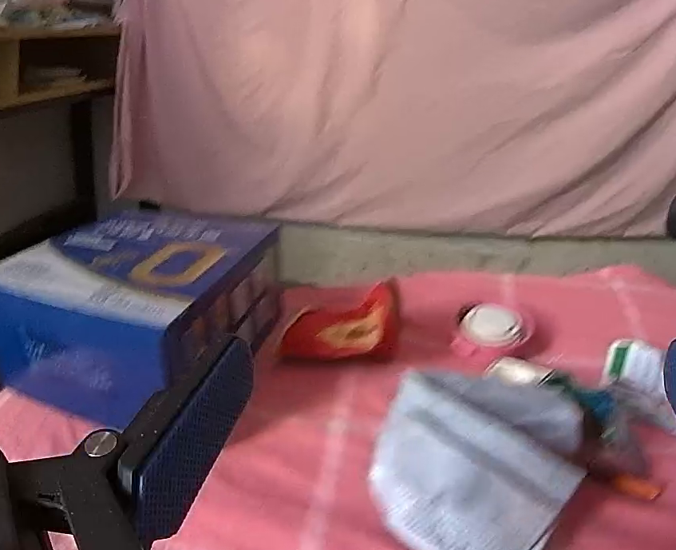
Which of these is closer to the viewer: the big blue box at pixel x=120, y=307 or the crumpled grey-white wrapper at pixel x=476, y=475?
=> The crumpled grey-white wrapper, it seems.
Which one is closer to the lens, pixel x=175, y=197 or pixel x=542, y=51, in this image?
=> Pixel x=542, y=51 is the nearer one.
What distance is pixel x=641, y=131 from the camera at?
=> It's about 39.1 inches away.
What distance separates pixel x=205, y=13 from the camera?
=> That's 44.1 inches.
